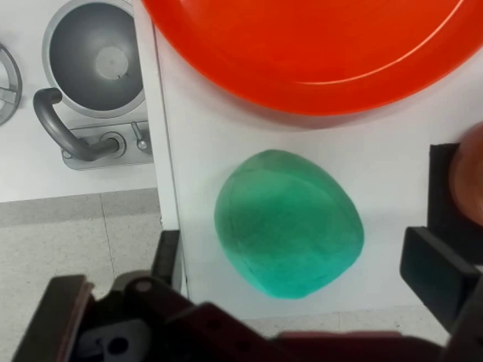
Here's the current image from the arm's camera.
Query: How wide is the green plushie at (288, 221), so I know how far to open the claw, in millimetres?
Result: 57 mm
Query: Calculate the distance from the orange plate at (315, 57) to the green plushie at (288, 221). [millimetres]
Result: 86 mm
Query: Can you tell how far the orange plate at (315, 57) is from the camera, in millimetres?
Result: 195 mm
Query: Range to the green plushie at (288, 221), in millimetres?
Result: 162 mm
